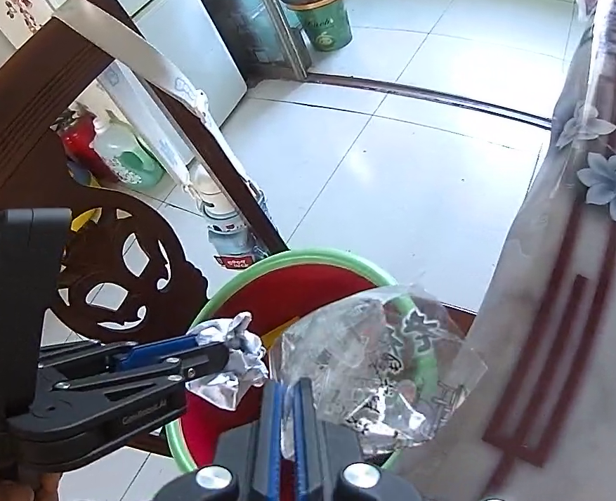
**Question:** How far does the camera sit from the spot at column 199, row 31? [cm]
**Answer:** 143.9cm or so.

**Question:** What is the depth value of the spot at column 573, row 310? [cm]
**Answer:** It's about 23.3cm away.

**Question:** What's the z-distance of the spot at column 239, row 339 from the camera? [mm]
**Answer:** Somewhere near 261mm.

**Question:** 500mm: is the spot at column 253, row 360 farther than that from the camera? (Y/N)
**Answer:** N

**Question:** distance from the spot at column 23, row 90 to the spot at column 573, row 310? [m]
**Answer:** Somewhere around 0.481m.

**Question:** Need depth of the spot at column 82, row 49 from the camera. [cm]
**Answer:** The spot at column 82, row 49 sits about 35.4cm away.

